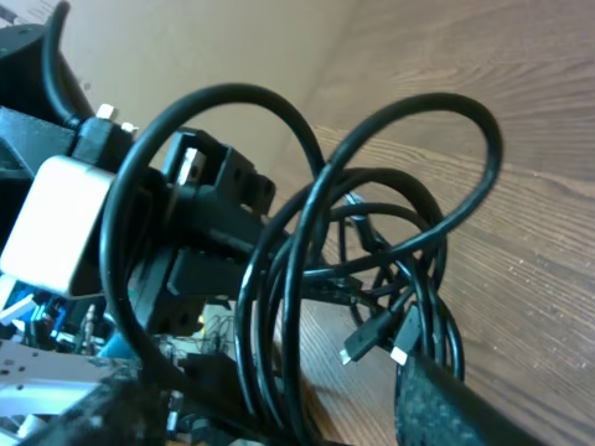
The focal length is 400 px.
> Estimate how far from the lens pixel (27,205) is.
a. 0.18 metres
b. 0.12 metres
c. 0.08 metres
b.
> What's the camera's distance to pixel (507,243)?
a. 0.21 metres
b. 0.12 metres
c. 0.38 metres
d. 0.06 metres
c.
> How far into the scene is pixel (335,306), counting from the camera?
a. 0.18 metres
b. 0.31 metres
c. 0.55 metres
c.
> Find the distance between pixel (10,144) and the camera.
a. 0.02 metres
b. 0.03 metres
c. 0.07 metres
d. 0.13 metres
d.
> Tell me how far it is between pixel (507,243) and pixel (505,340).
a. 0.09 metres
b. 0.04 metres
a.
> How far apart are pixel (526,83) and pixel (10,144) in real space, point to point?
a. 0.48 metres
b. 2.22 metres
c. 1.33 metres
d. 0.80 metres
a.
